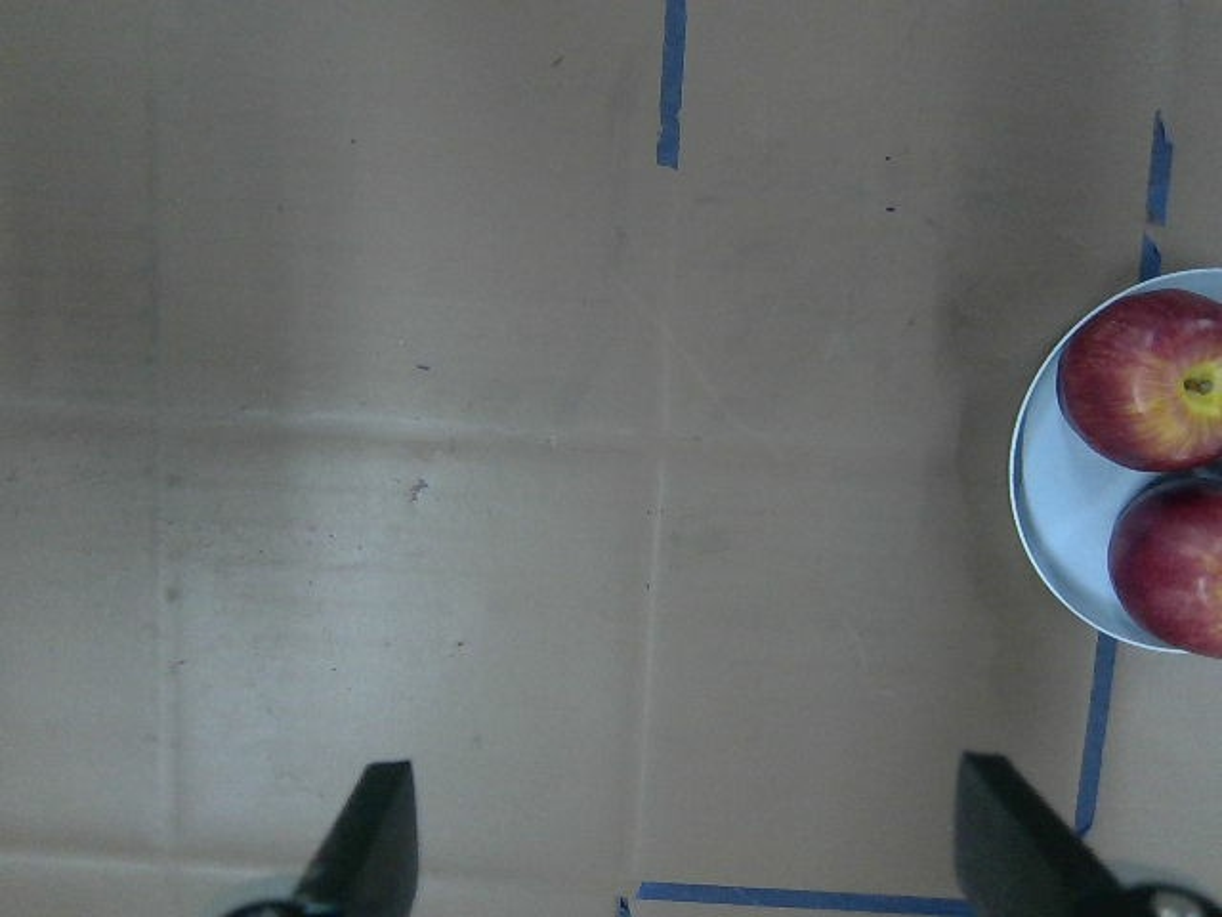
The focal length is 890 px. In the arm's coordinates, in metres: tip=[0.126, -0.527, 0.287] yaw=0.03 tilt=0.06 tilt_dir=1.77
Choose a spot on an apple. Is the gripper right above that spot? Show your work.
Apple: at (1138, 371)
Spot straight below the gripper: (650, 548)
Offset right in the picture ≈ 0.200 m
Offset up in the picture ≈ 0.080 m
Picture right, in the arm's axes = (cos(yaw), sin(yaw)) = (cos(0.03), sin(0.03)) = (1.000, 0.030)
Picture up, in the arm's axes = (-sin(yaw), cos(yaw)) = (-0.030, 1.000)
Move = offset right * picture right + offset up * picture up = 0.200 * (1.000, 0.030) + 0.080 * (-0.030, 1.000) = (0.198, 0.086) m
Goal = tip + move = (0.126, -0.527) + (0.198, 0.086) = (0.324, -0.441) m
Length of the move = sqrt(0.198^2 + 0.086^2) = 0.216 m
Lined up (within 0.02 m)? 0.216 >= 0.02, so no
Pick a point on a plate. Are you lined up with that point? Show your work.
Plate: at (1072, 495)
Spot straight below the gripper: (650, 548)
Offset right in the picture ≈ 0.205 m
Offset up in the picture ≈ 0.024 m
Picture right, in the arm's axes = (cos(yaw), sin(yaw)) = (cos(0.03), sin(0.03)) = (1.000, 0.030)
Picture up, in the arm's axes = (-sin(yaw), cos(yaw)) = (-0.030, 1.000)
Move = offset right * picture right + offset up * picture up = 0.205 * (1.000, 0.030) + 0.024 * (-0.030, 1.000) = (0.204, 0.030) m
Goal = tip + move = (0.126, -0.527) + (0.204, 0.030) = (0.330, -0.497) m
Length of the move = sqrt(0.204^2 + 0.030^2) = 0.206 m
Lined up (within 0.02 m)? 0.206 >= 0.02, so no
